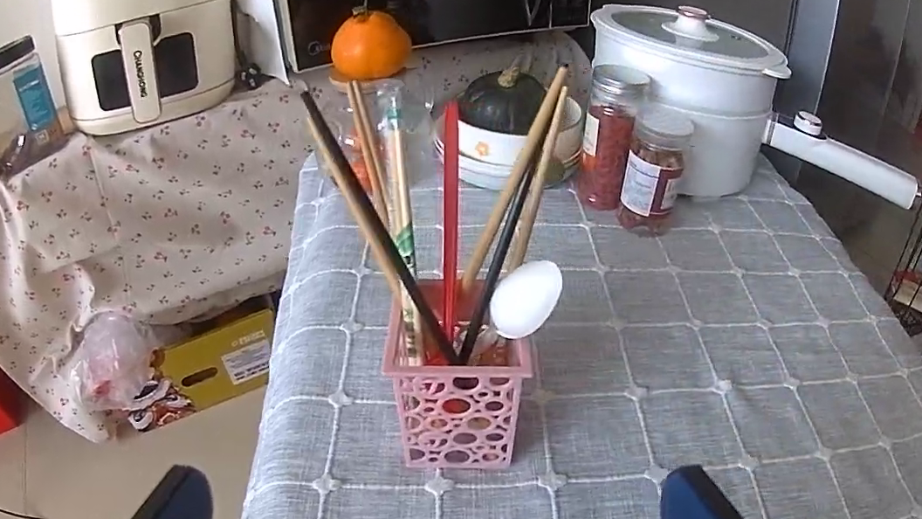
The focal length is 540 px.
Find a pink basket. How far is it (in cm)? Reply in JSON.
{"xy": [459, 415], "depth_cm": 29.3}
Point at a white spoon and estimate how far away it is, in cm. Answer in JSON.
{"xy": [527, 296], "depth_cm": 26.2}
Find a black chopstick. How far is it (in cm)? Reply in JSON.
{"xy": [425, 312], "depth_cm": 27.5}
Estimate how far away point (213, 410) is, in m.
0.74
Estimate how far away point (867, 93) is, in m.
0.64
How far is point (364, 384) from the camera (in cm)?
38.2
